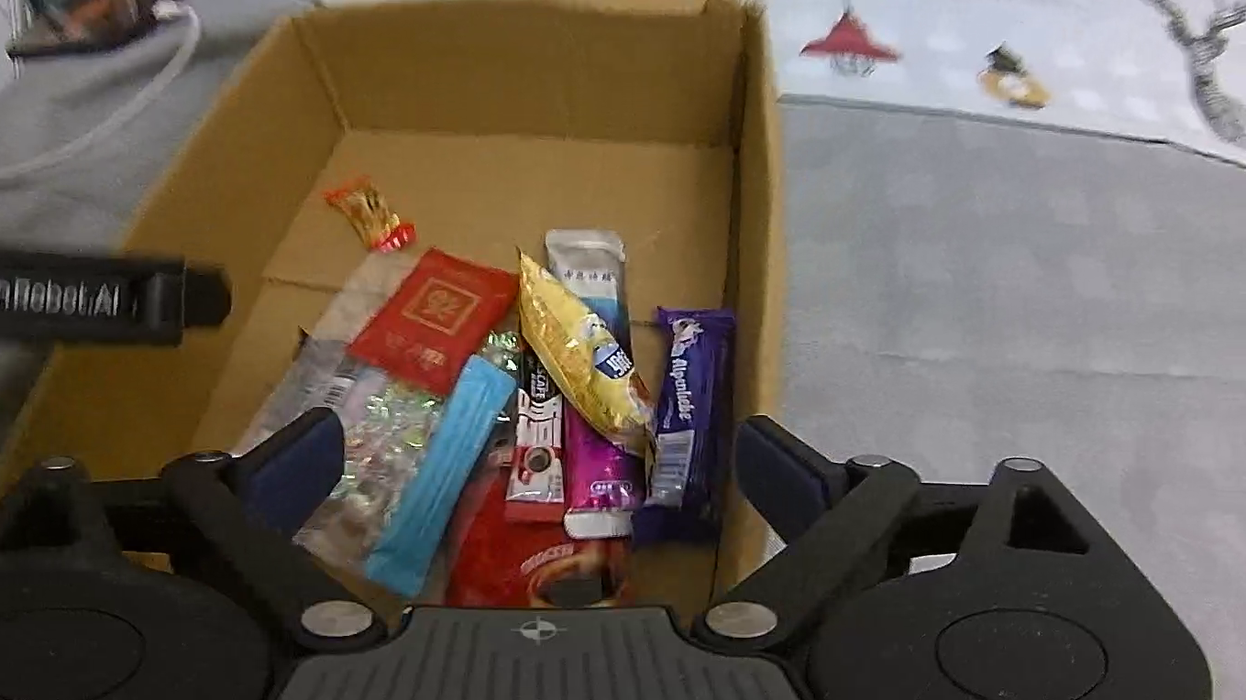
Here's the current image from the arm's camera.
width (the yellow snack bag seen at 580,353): 1.2 inches
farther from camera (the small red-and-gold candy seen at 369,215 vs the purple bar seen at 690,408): the small red-and-gold candy
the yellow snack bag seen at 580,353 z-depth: 11.1 inches
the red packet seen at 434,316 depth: 12.5 inches
